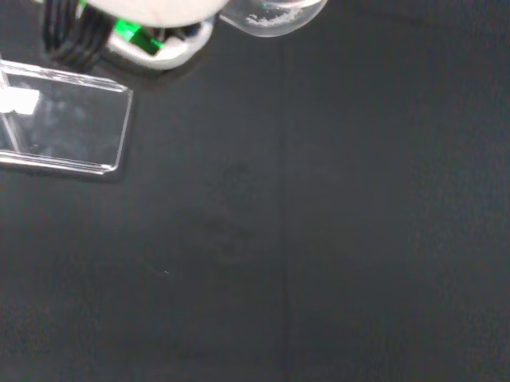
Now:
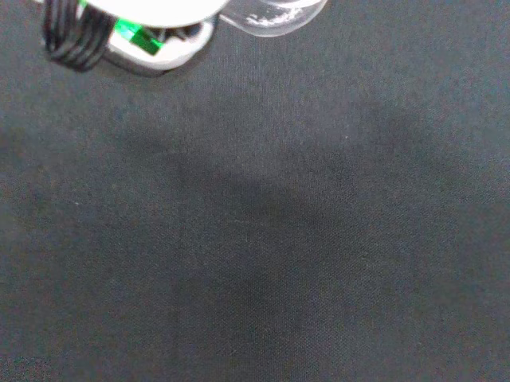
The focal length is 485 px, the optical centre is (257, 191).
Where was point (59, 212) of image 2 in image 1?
[239, 249]
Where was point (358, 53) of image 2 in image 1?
[362, 178]
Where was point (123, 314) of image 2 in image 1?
[267, 290]
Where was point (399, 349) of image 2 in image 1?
[379, 312]
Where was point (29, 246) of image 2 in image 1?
[229, 262]
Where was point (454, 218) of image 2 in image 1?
[406, 257]
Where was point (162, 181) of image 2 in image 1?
[278, 237]
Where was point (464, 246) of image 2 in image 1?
[411, 270]
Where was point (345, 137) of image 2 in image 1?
[356, 218]
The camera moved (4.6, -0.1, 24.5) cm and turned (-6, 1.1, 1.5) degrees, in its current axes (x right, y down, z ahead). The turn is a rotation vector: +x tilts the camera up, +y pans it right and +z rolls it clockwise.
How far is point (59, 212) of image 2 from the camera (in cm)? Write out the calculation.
Match in image 1: (239, 249)
Lens distortion: small
Corrected for the turn = (239, 249) rotated by (6, -1.1, -1.5) degrees = (231, 199)
Shift in x = 231 - 59 = 172 px
Pixels from centre = 231 - 257 = -26 px
Depth = (focal length * move right - pixels from centre * move ahead) / shift = (485 * 4.6 - (-26) * 24.5) / 172 = (2231 - (-637)) / 172 = 2868 / 172 = 16.7 cm
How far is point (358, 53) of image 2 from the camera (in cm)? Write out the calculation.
Match in image 1: (362, 178)
Lens distortion: small
Corrected for the turn = (362, 178) rotated by (6, -1.1, -1.5) degrees = (352, 124)
Shift in y = 124 - 53 = 71 px
Pixels from centre = 124 - 191 = -67 px
Depth = (focal length * move down - pixels from centre * move ahead) / shift = (485 * (-0.1) - (-67) * 24.5) / 71 = (-48.5 - (-1641.5)) / 71 = 1593 / 71 = 22.4 cm
